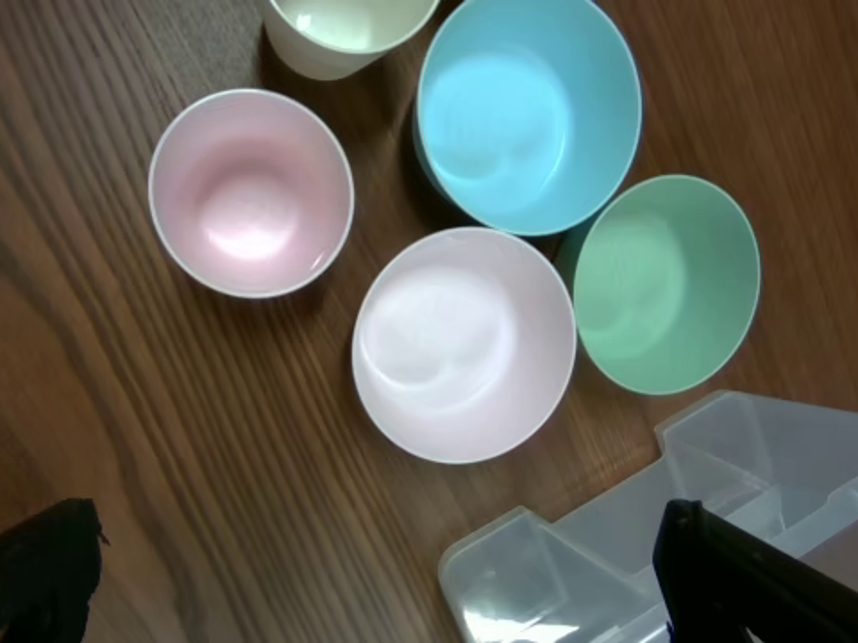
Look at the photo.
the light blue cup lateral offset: Right by 8.3 cm.
